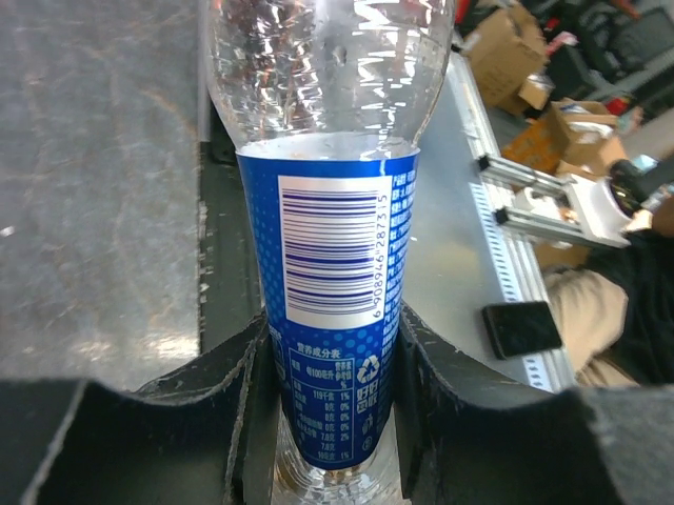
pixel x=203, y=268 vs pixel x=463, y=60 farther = Pixel x=463, y=60.
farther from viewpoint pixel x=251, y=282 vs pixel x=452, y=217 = Pixel x=452, y=217.
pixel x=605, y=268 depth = 89.9cm.
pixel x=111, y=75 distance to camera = 43.2cm.
